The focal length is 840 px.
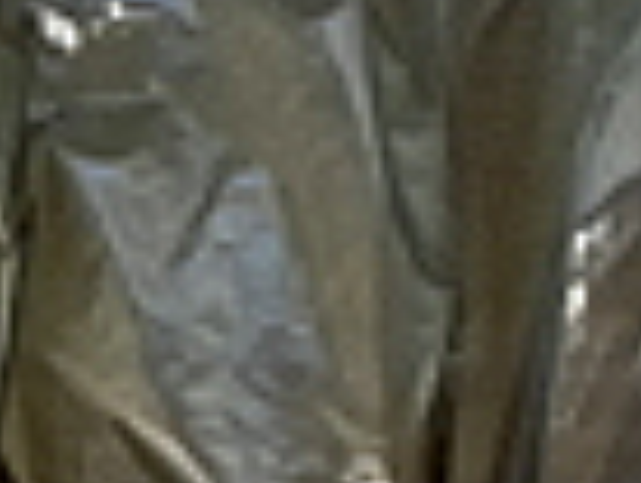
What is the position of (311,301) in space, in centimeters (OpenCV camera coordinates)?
(-0.2, 0.9, 12.3)

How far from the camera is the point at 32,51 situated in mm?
133

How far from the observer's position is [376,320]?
0.127 m

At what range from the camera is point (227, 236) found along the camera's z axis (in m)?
0.126

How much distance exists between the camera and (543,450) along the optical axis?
135 mm

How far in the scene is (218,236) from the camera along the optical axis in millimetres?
126

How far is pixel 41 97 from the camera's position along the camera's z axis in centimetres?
13.1

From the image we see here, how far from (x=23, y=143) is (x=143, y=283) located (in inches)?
1.20

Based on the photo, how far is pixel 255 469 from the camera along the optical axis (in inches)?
4.74

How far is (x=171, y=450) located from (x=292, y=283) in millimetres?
31

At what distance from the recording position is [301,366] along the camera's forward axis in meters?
0.122

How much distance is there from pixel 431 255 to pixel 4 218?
0.219ft

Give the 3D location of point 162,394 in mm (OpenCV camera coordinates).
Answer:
(-23, 23, 123)

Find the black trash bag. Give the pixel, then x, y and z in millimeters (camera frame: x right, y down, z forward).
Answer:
(181, 274), at (-21, 5, 126)

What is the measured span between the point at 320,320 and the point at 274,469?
0.022m
